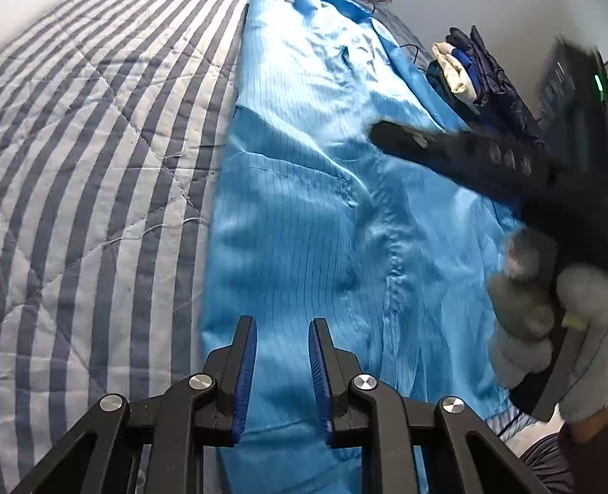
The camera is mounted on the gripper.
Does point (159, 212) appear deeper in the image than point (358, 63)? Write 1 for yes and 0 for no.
0
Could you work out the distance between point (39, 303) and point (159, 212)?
Estimated: 8.6 cm.
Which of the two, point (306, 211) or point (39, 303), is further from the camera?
Point (306, 211) is more distant.
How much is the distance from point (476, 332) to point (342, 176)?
approx 20.5 cm
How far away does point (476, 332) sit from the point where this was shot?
It's about 25.4 cm away.
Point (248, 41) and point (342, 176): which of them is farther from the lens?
Probably point (248, 41).
